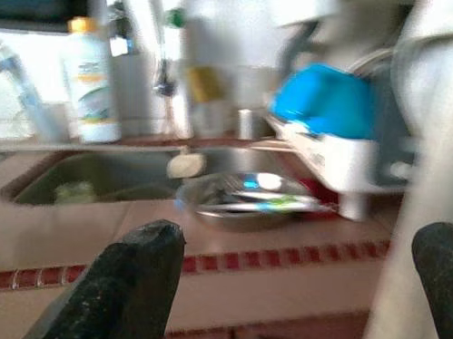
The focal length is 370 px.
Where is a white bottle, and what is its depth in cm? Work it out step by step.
Pixel: (86, 54)
Endpoints: (82, 17), (98, 141)
Size in the image = √((98 - 82)² + (141 - 17)²) = 125 px
Physical size ≈ 22.4 cm
Depth = focal length × physical size / size in the image = 370 × 22.4 / 125 = 66.3 cm
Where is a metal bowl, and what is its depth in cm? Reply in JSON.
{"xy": [201, 190], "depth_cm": 43.0}
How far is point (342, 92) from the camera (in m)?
0.414
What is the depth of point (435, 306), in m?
0.089
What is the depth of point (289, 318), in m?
0.365
